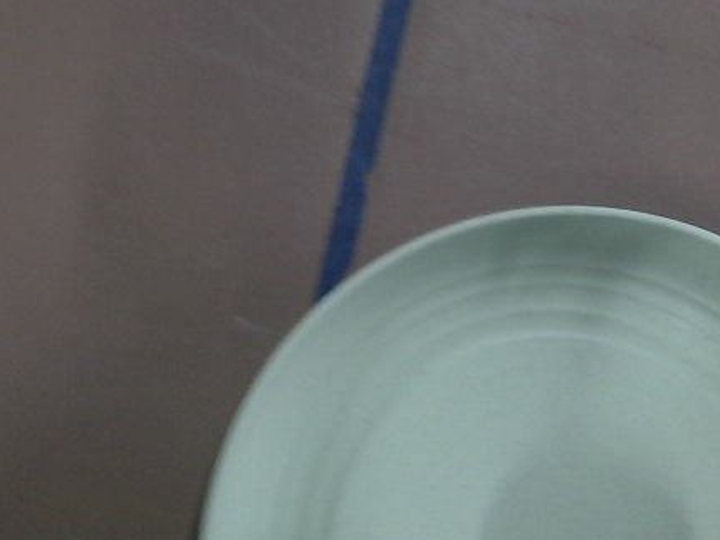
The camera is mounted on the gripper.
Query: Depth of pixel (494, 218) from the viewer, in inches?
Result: 9.3
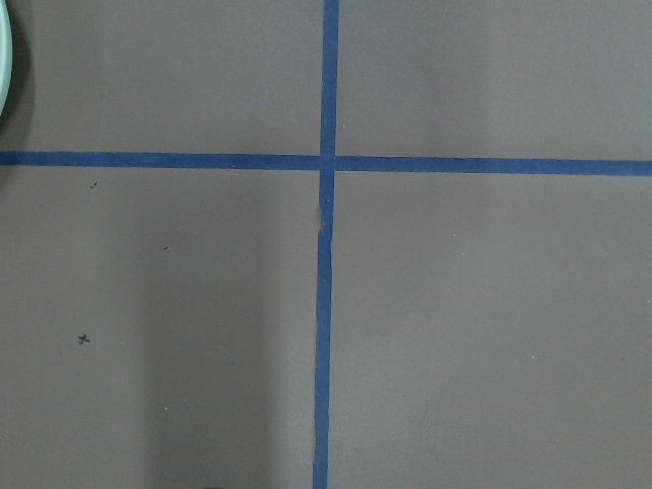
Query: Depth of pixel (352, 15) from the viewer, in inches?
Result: 12.5
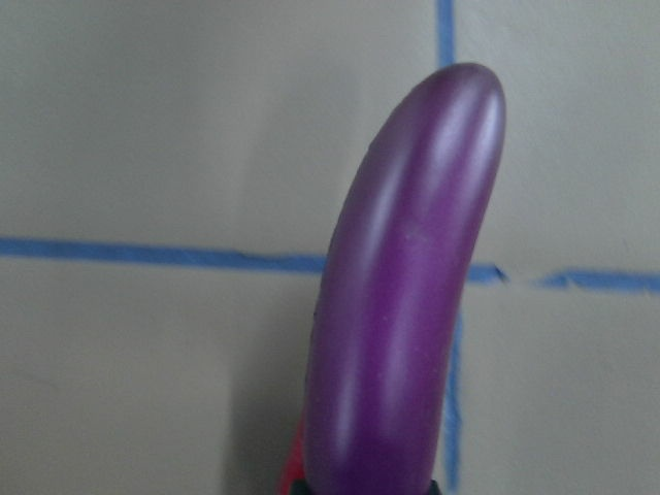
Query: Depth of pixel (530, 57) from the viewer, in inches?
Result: 9.7
